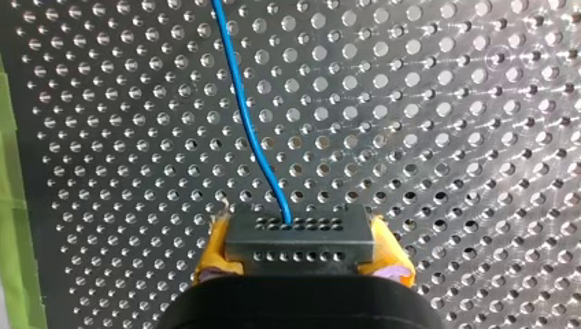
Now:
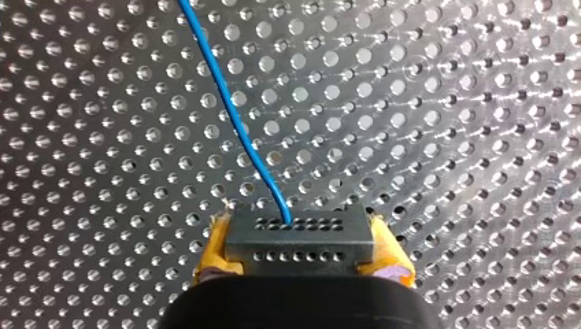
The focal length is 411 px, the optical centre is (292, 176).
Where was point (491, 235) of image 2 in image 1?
[530, 223]
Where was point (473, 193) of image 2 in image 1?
[514, 183]
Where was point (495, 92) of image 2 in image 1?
[541, 85]
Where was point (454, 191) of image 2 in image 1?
[495, 179]
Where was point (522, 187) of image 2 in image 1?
[564, 178]
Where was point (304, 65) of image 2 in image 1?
[355, 54]
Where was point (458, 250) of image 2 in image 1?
[496, 236]
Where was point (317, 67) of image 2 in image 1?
[367, 57]
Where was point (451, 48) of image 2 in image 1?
[498, 40]
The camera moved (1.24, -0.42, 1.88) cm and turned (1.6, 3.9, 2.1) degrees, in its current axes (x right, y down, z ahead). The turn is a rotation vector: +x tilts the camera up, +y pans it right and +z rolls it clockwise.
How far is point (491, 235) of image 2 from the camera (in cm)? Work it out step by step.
Same point in image 1: (530, 223)
Lens distortion: small
Without the rotation = (530, 223) rotated by (-1.6, -3.9, -2.1) degrees = (496, 225)
Disparity in y = 225 - 235 = -10 px
Pixels from centre = 225 - 176 = 49 px
Depth = (focal length · move down - pixels from centre · move ahead) / disparity = (411 · (-0.42) - 49 · 1.88) / (-10) = (-172.62 - 92.12) / (-10) = -264.74 / (-10) = 26.5 cm
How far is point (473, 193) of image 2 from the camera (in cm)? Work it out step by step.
Same point in image 1: (514, 183)
Lens distortion: small
Without the rotation = (514, 183) rotated by (-1.6, -3.9, -2.1) degrees = (480, 187)
Disparity in x = 480 - 473 = 7 px, too small to triangulate
Estimated depth ≈ 26.3 cm
